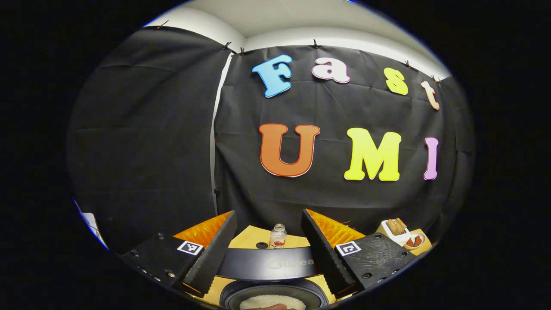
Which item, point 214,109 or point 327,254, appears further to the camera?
point 214,109

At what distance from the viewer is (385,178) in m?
0.523

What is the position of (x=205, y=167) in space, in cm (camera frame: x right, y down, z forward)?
(-39.5, 7.0, 71.4)

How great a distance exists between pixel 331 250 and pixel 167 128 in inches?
29.66

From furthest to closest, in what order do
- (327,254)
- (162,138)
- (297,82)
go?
(297,82) > (162,138) > (327,254)

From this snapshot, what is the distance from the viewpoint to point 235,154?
0.708 meters

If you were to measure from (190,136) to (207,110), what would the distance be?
19.9cm

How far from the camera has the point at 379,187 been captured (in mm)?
530

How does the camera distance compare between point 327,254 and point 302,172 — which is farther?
point 302,172

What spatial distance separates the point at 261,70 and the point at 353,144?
0.716 meters

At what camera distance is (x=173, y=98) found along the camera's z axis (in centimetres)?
49.9

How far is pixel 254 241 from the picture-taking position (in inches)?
20.60

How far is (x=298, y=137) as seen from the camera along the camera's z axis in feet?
2.168

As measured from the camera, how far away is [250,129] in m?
0.711

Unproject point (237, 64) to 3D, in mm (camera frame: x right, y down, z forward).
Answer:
(-263, -734, 739)

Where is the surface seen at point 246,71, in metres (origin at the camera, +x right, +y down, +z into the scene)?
(-0.190, -0.635, 0.733)

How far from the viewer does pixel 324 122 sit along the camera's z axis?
0.628 meters

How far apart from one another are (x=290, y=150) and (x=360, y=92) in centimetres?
53.1

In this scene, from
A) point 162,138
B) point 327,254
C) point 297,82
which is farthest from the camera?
point 297,82

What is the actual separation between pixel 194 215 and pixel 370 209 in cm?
98.8

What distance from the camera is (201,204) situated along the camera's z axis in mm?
690

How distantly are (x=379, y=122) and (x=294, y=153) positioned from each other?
0.492 meters
